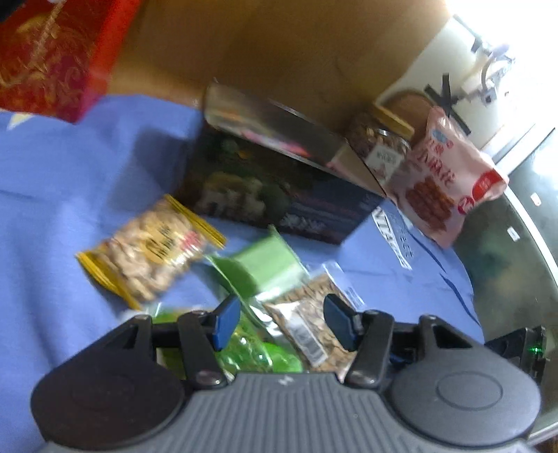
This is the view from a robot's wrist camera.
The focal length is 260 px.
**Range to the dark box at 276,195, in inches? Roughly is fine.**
Approx. 9 in

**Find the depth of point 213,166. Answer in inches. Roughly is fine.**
Approx. 7 in

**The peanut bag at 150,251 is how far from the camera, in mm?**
Approx. 150 mm

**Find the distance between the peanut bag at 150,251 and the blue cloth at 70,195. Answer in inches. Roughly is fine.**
Approx. 3 in

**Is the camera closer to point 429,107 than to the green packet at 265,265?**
Nope

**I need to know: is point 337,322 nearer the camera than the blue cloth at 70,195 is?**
Yep

